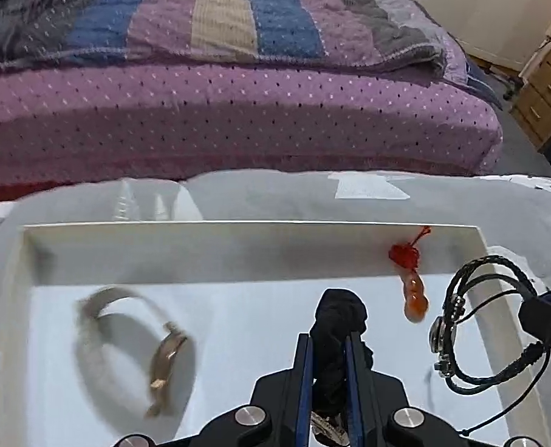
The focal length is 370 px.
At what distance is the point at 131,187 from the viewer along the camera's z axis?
10.14 inches

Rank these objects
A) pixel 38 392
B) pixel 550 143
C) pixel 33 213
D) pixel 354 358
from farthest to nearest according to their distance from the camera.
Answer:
pixel 550 143 > pixel 33 213 > pixel 38 392 > pixel 354 358

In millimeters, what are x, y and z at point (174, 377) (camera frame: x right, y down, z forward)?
(-60, 85, 195)

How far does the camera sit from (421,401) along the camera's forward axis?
0.209 metres

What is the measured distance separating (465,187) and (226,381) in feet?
0.933

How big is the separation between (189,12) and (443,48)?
27.25 inches

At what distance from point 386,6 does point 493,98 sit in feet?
1.639

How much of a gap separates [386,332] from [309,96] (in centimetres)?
71.0

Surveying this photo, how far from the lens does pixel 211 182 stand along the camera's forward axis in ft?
0.912

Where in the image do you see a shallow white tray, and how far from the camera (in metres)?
(231, 237), 0.225 metres

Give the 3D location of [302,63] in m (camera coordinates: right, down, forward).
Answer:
(0.056, -0.387, 0.847)

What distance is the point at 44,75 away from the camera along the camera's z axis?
2.359 ft

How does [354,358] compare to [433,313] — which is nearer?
[354,358]

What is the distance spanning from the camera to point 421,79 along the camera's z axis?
93.3 centimetres

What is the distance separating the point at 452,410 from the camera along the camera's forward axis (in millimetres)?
207

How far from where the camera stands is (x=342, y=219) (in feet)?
0.914

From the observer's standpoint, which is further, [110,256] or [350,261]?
[350,261]

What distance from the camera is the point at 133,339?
0.665ft
